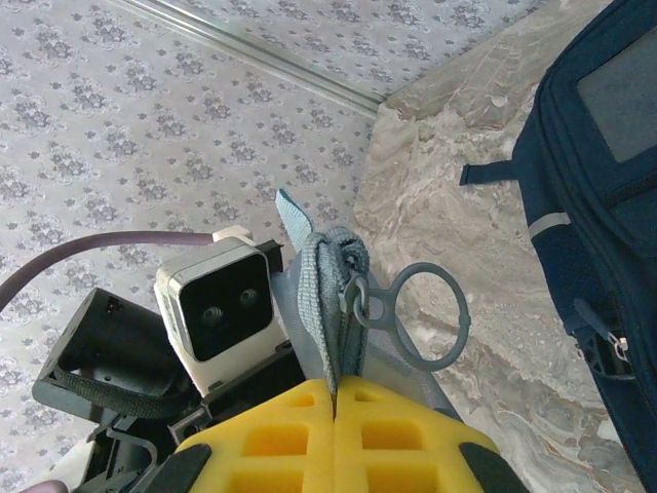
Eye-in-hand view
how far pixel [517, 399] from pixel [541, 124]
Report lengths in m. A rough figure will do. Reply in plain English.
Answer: The 3D distance between pixel [517, 399] and pixel [541, 124] comes to 0.23 metres.
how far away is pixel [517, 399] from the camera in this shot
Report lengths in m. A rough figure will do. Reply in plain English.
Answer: Relative to the camera, pixel [517, 399] sits at a depth of 0.35 metres.
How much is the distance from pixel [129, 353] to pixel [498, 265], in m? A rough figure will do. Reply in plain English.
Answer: Measured in 3D, the distance from pixel [129, 353] to pixel [498, 265] is 0.34 metres.
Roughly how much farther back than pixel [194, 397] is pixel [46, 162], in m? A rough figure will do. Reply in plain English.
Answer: In this image, pixel [46, 162] is behind pixel [194, 397] by roughly 0.39 metres.
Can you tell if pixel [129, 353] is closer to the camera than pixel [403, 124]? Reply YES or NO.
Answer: YES
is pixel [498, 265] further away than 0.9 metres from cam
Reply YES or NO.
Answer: NO
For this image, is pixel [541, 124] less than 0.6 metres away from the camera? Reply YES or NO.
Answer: YES
